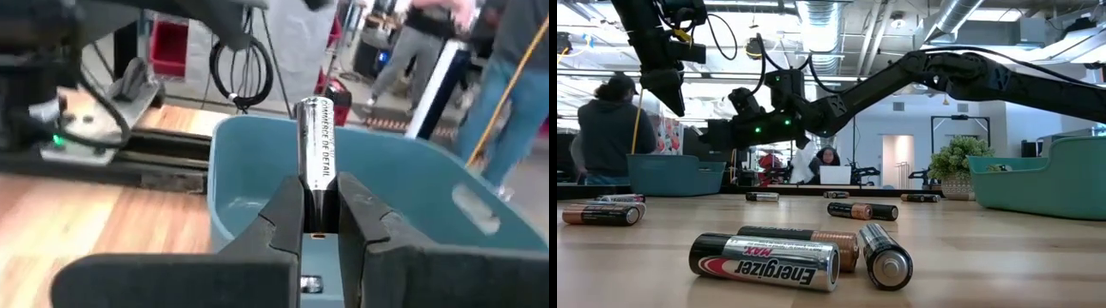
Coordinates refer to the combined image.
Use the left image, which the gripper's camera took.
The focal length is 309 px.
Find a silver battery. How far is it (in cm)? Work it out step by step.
Location: (316, 159)
Edge pixels: (313, 97), (321, 233)
Size in pixels = √((321 − 313)² + (233 − 97)²) = 136 px
Physical size ≈ 4.9 cm
Depth = focal length × physical size / size in pixels = 309 × 4.9 / 136 = 11.1 cm
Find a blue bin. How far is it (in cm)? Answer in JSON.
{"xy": [416, 189], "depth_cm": 28.3}
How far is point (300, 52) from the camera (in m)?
1.89
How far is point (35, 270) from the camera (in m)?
0.18
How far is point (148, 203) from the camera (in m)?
0.25
